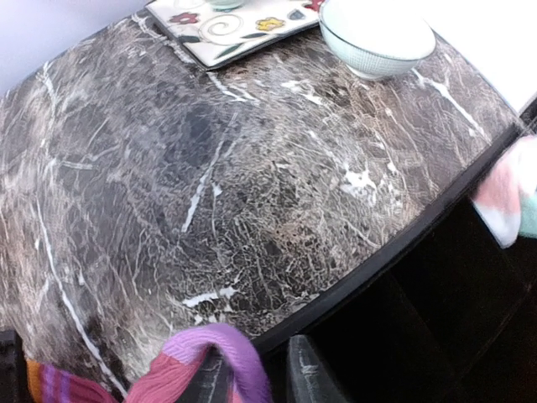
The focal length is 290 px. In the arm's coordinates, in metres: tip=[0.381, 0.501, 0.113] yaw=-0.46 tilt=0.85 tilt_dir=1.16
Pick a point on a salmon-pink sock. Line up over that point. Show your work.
Salmon-pink sock: at (506, 201)
Going straight down, the gripper lands at: (264, 343)
Error right in the picture ≈ 0.146 m
Error up in the picture ≈ 0.063 m
Picture right, in the arm's axes = (cos(yaw), sin(yaw)) = (cos(-0.46), sin(-0.46)) = (0.896, -0.444)
Picture up, in the arm's axes = (-sin(yaw), cos(yaw)) = (0.444, 0.896)
Move = error right × picture right + error up × picture up = 0.146 × (0.896, -0.444) + 0.063 × (0.444, 0.896) = (0.159, -0.008) m
Target = tip + move = (0.381, 0.501) + (0.159, -0.008) = (0.540, 0.493) m
Distance to move = √(0.159² + (-0.008)²) = 0.159 m
Lined up to begin with (within 0.02 m)? 0.159 ≥ 0.02, so no
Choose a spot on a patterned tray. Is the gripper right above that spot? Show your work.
Patterned tray: at (239, 25)
Going straight down, the gripper lands at: (264, 343)
Error right in the picture ≈ -0.031 m
Error up in the picture ≈ 0.316 m
Picture right, in the arm's axes = (cos(yaw), sin(yaw)) = (cos(-0.46), sin(-0.46)) = (0.896, -0.444)
Picture up, in the arm's axes = (-sin(yaw), cos(yaw)) = (0.444, 0.896)
Move = error right × picture right + error up × picture up = -0.031 × (0.896, -0.444) + 0.316 × (0.444, 0.896) = (0.113, 0.297) m
Target = tip + move = (0.381, 0.501) + (0.113, 0.297) = (0.494, 0.798) m
Distance to move = √(0.113² + 0.297²) = 0.318 m
Lined up (within 0.02 m)? 0.318 ≥ 0.02, so no
